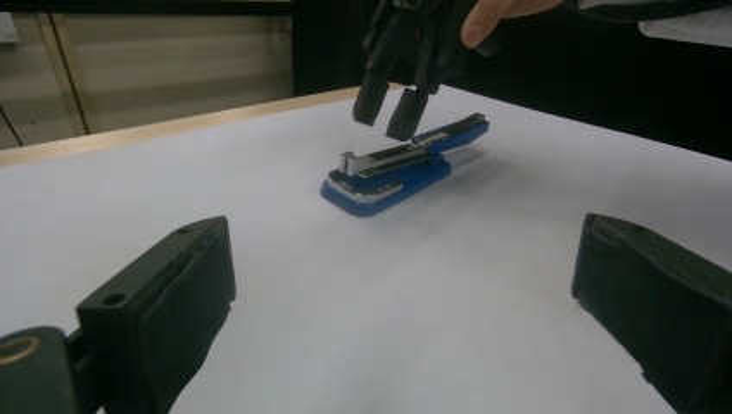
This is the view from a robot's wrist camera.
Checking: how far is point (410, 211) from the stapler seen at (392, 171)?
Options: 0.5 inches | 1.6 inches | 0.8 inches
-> 1.6 inches
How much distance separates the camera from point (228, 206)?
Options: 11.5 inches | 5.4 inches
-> 11.5 inches
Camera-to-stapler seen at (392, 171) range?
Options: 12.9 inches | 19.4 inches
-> 12.9 inches
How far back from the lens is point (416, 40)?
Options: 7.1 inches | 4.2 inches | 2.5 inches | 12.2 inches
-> 12.2 inches
